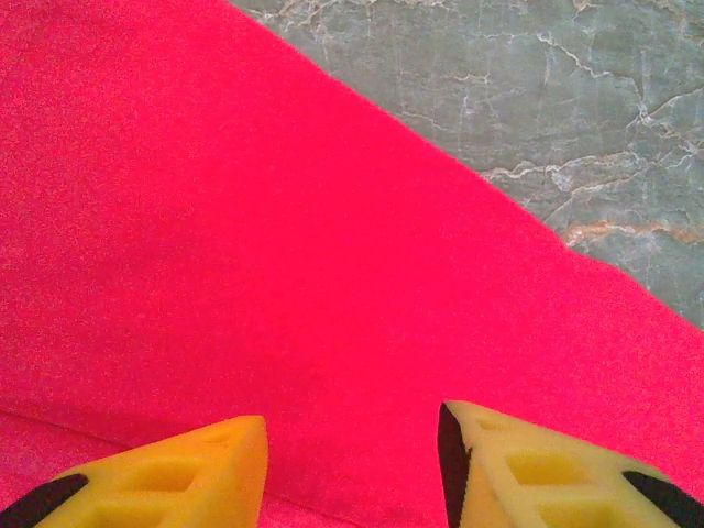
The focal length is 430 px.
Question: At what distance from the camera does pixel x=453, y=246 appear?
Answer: 16.0 cm

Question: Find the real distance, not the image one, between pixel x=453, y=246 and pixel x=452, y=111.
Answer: 5.1 cm

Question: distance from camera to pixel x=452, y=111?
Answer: 16.2 cm

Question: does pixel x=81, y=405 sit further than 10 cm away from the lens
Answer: Yes

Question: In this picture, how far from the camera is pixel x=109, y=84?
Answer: 13.8 cm

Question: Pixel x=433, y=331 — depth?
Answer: 15.9 cm

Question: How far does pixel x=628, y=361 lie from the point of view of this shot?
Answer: 17.6 cm

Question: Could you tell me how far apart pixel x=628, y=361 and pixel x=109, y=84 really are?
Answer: 21.9 cm

